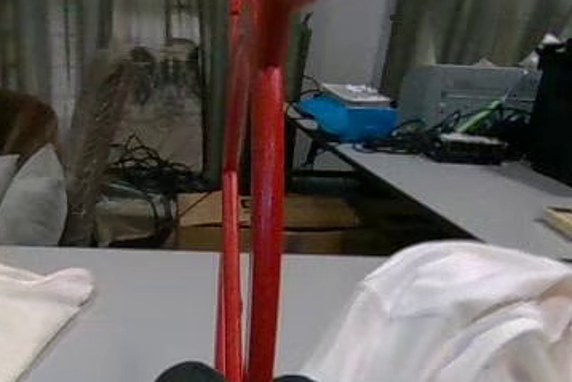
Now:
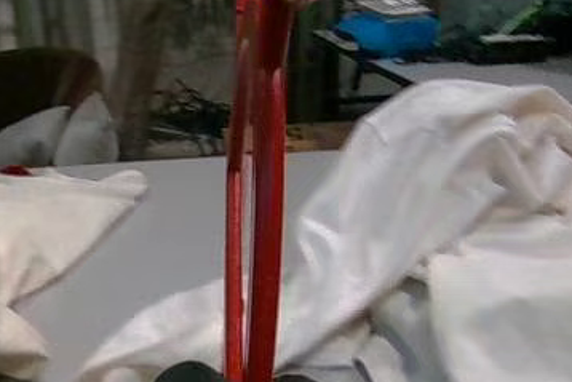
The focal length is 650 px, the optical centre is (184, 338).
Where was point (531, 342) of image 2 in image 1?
out of view
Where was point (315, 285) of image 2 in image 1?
out of view
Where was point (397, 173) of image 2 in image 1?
[402, 360]
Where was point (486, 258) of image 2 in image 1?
out of view
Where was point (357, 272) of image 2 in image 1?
out of view
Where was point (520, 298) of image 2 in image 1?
out of view
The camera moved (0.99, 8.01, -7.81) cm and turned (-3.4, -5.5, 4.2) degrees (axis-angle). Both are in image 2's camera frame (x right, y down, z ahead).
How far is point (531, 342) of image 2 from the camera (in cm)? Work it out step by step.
In image 1: out of view, so can't triangulate
Estimated depth ~ 29.8 cm
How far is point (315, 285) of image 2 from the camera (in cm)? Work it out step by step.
In image 1: out of view, so can't triangulate
Estimated depth ~ 36.6 cm
